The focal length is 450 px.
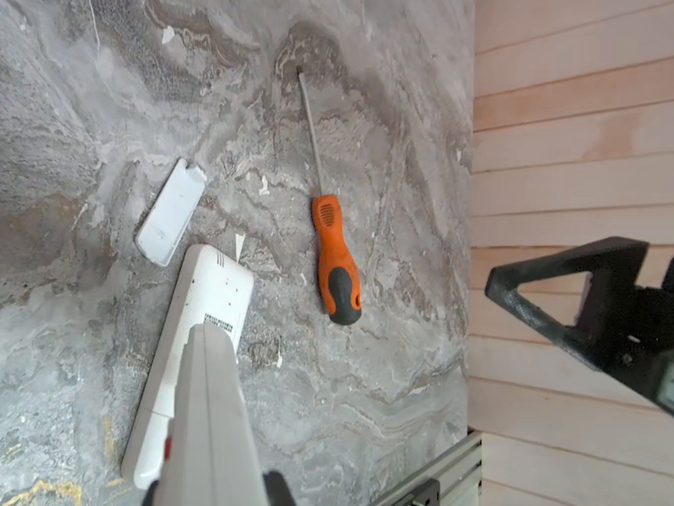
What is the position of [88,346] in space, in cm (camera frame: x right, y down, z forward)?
(-12.3, 4.4, 20.4)

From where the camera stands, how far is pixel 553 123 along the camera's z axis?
0.811 metres

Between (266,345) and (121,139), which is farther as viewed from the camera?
(266,345)

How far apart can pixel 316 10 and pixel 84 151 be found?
0.857 ft

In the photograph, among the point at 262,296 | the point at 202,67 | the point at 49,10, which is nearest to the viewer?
the point at 49,10

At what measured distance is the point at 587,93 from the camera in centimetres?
79.5

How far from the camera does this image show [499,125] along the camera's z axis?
84.3 cm

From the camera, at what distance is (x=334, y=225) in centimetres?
38.0

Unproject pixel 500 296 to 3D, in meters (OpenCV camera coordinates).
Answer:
(0.079, 0.021, 0.265)

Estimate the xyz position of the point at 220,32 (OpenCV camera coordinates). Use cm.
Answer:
(-7.7, -13.6, 28.8)

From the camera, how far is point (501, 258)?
2.745ft

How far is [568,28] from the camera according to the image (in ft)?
2.648

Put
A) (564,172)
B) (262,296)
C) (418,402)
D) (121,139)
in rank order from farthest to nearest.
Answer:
1. (564,172)
2. (418,402)
3. (262,296)
4. (121,139)

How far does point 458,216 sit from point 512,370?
254 millimetres

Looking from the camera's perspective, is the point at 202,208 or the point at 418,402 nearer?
the point at 202,208

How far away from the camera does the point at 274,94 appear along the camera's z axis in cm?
34.0

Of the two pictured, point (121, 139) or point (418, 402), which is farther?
point (418, 402)

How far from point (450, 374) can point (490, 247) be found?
240 millimetres

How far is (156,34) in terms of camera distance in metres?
0.241

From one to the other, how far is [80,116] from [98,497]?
0.180 m

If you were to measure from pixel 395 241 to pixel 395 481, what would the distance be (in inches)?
9.59

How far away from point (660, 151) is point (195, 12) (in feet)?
2.303

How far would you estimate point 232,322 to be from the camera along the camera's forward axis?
0.273m
